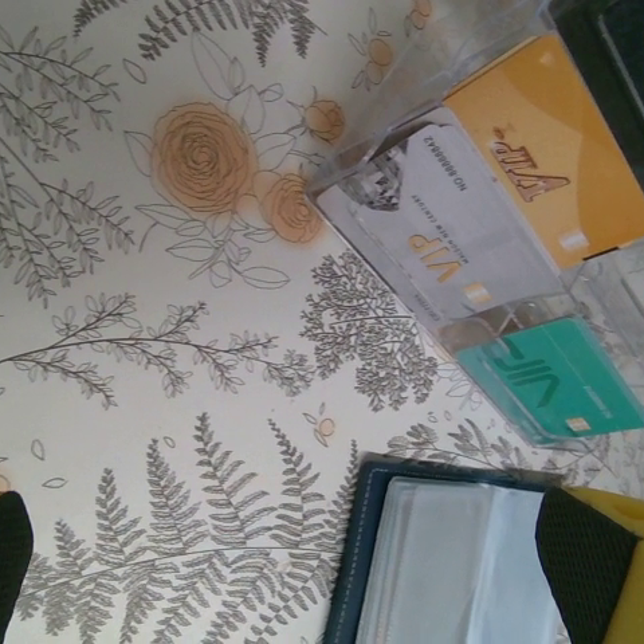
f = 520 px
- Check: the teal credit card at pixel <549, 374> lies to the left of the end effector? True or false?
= False.
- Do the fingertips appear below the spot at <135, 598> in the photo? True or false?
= False.
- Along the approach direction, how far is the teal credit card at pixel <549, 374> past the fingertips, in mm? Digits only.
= 138
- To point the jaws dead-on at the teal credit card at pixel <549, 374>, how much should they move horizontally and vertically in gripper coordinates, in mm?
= 127 to the right; 56 down
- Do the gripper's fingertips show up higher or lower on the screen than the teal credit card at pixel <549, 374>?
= Lower.
